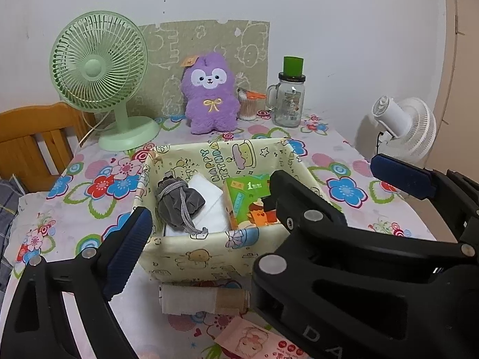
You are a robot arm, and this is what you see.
Q1. To bring the camera into contact with one of the purple plush toy seen at (207,82) or the green desk fan seen at (100,54), which needs more travel?
(A) the green desk fan
(B) the purple plush toy
A1. (B)

Q2. With depth measured from the camera, does `depth(the purple plush toy seen at (207,82)) > depth(the green desk fan seen at (100,54))` hold?
(A) yes
(B) no
A2. (A)

Q3. If the aim is to nudge the purple plush toy seen at (207,82) so it ends up nearer the green desk fan seen at (100,54), should the gripper contact the purple plush toy seen at (207,82) on its left or right side from the camera's perspective?
(A) left
(B) right
A3. (B)

Q4. If I exchange the positions of the purple plush toy seen at (207,82) and the green desk fan seen at (100,54), which way does the green desk fan seen at (100,54) travel in this photo, right or left?
(A) left
(B) right
A4. (B)

